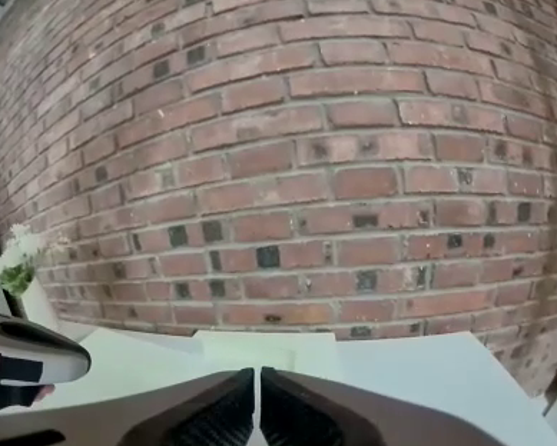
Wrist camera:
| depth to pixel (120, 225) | 16 inches |
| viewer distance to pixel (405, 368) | 11 inches |
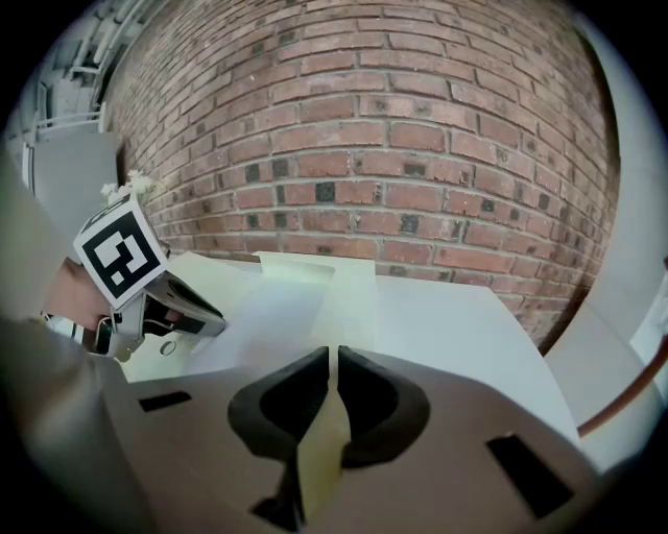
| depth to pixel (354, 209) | 12 inches |
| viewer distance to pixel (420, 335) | 8 inches |
